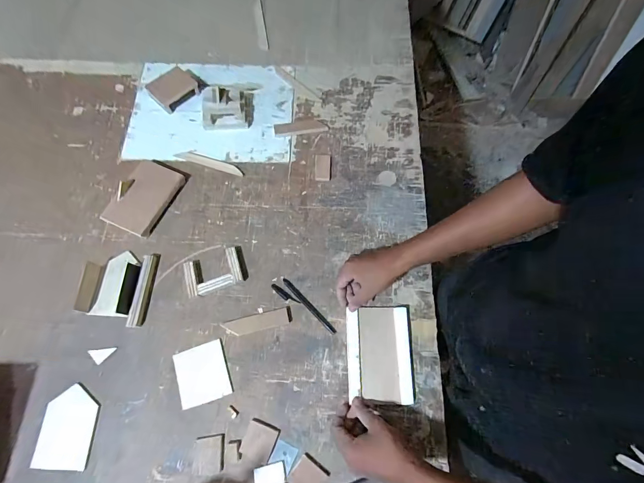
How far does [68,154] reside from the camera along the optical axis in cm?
69.0

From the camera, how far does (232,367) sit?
1.811 ft

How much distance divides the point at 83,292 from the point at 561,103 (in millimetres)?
2137

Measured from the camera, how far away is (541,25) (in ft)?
5.45

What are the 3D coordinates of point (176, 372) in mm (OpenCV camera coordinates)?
(-250, 226, 546)

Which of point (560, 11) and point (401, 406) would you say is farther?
point (560, 11)

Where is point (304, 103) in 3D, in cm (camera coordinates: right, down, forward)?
(-4.1, -31.7, 75.1)

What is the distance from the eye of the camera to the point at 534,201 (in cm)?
44.4

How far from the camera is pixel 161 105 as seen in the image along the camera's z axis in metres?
0.73

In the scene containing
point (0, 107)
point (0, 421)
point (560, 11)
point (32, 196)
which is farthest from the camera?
point (560, 11)

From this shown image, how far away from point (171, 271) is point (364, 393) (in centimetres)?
43.3

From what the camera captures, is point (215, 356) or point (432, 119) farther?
point (432, 119)

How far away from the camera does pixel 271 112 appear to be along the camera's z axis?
740 millimetres

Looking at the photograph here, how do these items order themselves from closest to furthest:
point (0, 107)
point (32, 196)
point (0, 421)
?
point (0, 421), point (32, 196), point (0, 107)

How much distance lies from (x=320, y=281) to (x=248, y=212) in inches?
8.06

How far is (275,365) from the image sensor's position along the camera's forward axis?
1.832ft

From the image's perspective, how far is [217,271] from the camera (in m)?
0.60

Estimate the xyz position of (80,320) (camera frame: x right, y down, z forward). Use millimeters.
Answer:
(-436, 143, 576)

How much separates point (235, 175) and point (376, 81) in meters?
0.40

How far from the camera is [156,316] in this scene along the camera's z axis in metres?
0.57

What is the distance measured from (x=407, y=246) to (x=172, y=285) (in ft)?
1.40

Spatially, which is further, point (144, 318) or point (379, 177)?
point (379, 177)

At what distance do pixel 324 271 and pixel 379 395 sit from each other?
0.26 metres
